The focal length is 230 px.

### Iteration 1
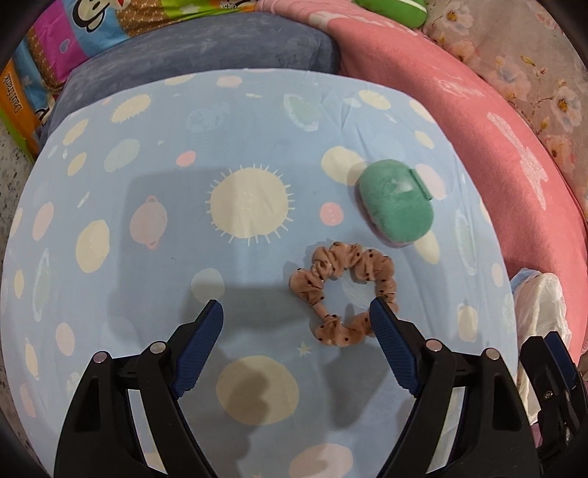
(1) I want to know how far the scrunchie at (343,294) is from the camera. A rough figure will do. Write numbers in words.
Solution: one hundred fifty-two millimetres
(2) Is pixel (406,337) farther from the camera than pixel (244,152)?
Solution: no
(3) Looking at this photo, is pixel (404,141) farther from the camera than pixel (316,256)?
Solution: yes
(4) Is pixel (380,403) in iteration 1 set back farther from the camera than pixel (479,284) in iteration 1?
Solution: no
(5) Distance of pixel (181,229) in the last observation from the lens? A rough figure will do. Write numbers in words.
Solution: one hundred fifty-two millimetres

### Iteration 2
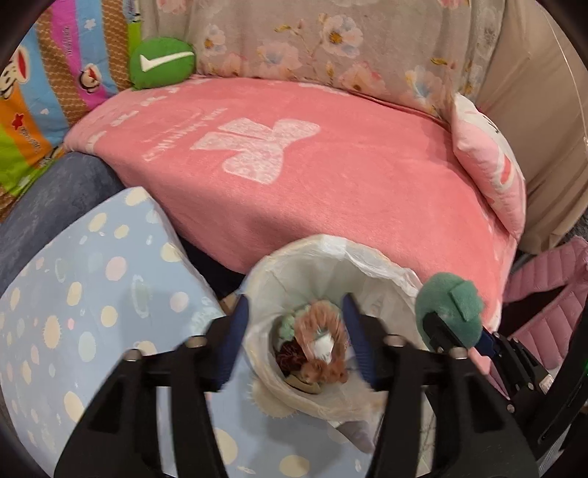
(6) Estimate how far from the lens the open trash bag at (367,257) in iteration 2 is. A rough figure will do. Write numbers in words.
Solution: three hundred twelve millimetres
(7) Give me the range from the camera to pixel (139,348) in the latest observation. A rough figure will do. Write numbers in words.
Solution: two hundred twenty-one millimetres
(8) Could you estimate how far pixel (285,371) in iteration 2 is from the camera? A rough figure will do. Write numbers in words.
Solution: three hundred fifty-one millimetres
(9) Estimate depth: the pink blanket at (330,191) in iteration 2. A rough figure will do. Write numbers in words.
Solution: three hundred seventy-three millimetres
